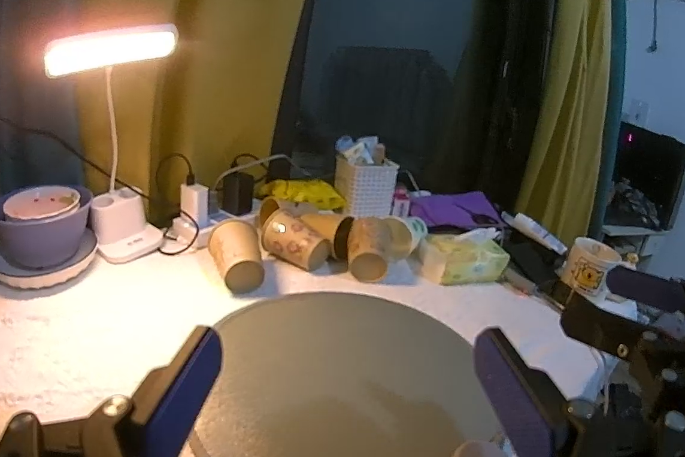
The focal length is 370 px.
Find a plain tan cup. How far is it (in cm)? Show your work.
Position in the image: (232, 244)
Edge pixels: (214, 261), (260, 251)
Apparent size = √((260 − 214)² + (261 − 251)²) = 47 px
True size ≈ 6.0 cm
Depth = focal length × true size / apparent size = 370 × 6.0 / 47 = 47.2 cm
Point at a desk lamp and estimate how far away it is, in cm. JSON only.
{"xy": [126, 236], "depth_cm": 48.8}
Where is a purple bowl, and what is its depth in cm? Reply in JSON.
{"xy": [33, 244], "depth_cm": 33.3}
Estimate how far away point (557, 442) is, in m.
0.07
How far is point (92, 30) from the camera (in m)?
0.34
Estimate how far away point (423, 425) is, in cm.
28.9
